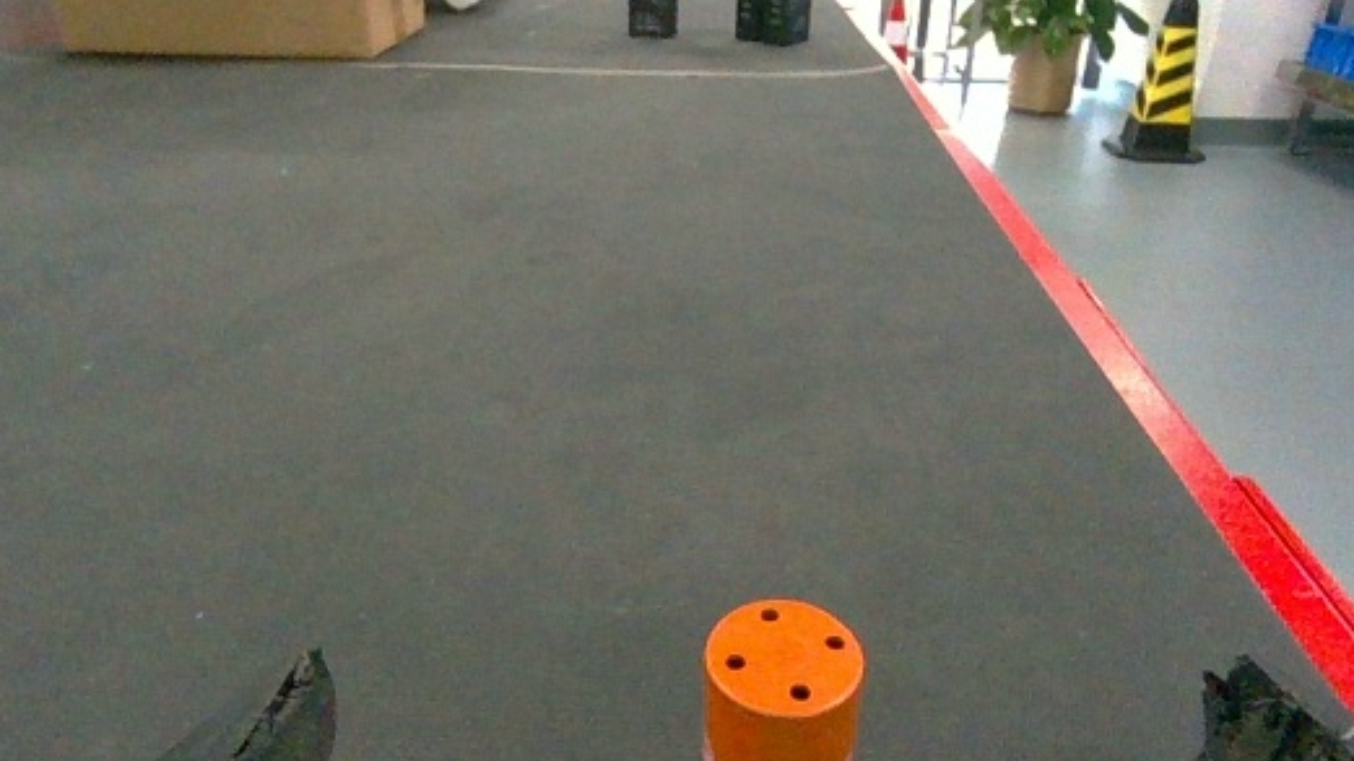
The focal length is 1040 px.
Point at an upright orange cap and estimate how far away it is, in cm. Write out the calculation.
Location: (783, 746)
Edges: (705, 746), (853, 749)
Size in the image = sqrt((853 - 705)^2 + (749 - 746)^2) = 148 px
Real size: about 4.1 cm
Depth = focal length * real size / size in the image = 1040 * 4.1 / 148 = 28.8 cm
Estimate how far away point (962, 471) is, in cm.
51.5
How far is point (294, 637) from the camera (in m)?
0.403
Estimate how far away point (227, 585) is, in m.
0.432
